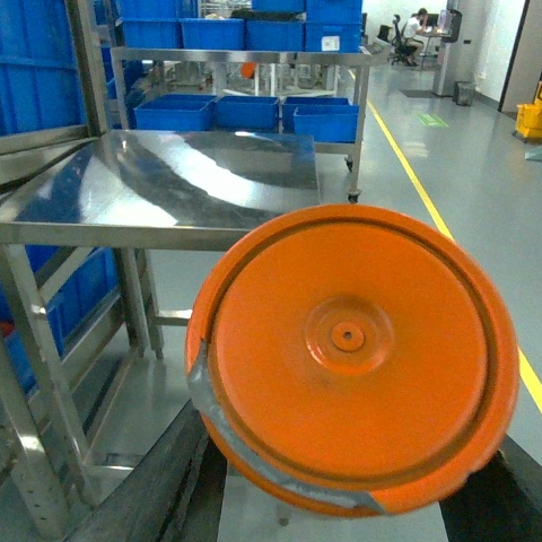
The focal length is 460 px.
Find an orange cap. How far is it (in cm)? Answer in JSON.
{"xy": [359, 338], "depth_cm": 6.8}
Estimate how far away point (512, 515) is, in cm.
6.8
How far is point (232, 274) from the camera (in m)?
0.069
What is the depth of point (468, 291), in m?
0.066
